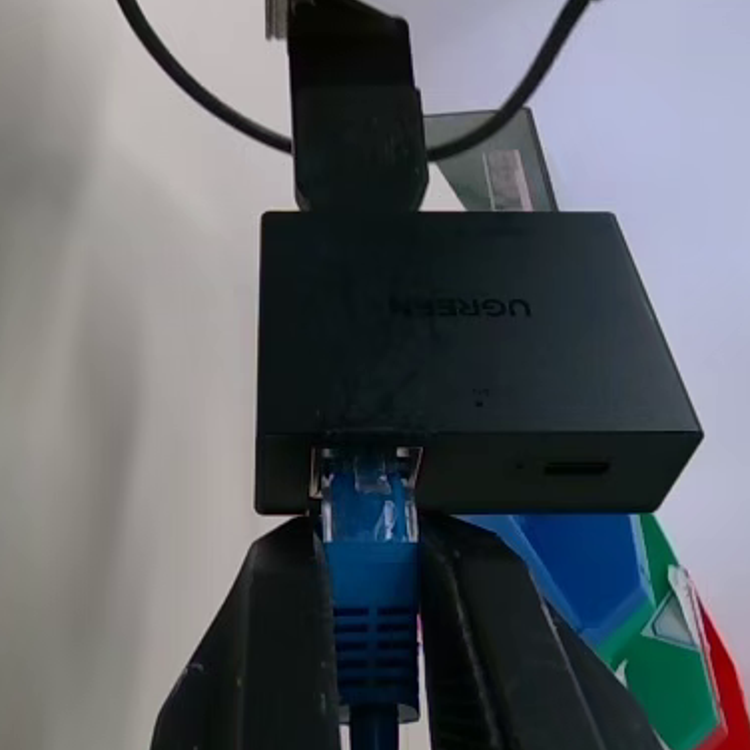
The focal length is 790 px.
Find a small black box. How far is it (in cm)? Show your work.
Pixel: (481, 340)
Edges: (260, 364), (673, 364)
Apparent span = 673 − 260 = 413 px
True span ≈ 5.7 cm
Depth = focal length × true span / apparent span = 790 × 5.7 / 413 = 10.9 cm
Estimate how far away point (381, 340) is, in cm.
10.5
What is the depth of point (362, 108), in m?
0.150
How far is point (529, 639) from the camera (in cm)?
6.8
